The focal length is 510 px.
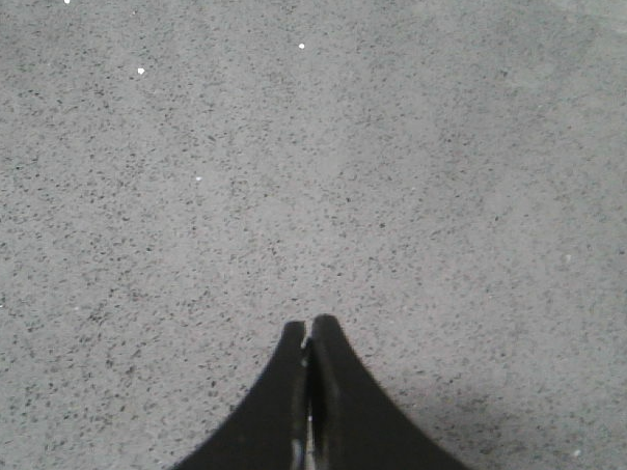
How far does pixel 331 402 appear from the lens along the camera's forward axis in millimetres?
81

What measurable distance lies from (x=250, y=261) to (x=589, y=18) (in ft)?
1.226

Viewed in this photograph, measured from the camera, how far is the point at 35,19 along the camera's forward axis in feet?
1.244

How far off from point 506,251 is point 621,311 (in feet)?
0.230

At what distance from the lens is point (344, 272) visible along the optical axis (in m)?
0.294

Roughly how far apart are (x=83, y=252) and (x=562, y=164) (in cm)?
31.0

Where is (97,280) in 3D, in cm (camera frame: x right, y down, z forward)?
(-11.7, 2.5, 27.7)

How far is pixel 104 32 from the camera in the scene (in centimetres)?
37.9

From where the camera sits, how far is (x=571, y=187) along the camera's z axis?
342 millimetres

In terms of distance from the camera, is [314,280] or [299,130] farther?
[299,130]

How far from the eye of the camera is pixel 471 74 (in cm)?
39.2

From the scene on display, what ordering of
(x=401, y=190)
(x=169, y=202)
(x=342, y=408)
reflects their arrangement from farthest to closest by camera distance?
1. (x=401, y=190)
2. (x=169, y=202)
3. (x=342, y=408)

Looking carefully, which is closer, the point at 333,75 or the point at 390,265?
the point at 390,265

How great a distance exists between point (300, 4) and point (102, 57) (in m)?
0.163

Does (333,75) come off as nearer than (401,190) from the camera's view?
No

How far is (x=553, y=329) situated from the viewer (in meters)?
0.288

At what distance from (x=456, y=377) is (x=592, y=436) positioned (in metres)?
0.071

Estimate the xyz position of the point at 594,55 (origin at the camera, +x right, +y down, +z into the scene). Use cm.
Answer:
(22.8, -14.6, 41.7)

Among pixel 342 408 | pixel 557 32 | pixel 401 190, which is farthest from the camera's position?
pixel 557 32

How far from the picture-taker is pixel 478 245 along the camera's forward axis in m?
0.312

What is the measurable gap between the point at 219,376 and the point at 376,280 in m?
0.100

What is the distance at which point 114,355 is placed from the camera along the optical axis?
25.9 cm

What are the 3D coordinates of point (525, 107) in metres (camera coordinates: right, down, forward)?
(0.156, -0.094, 0.378)
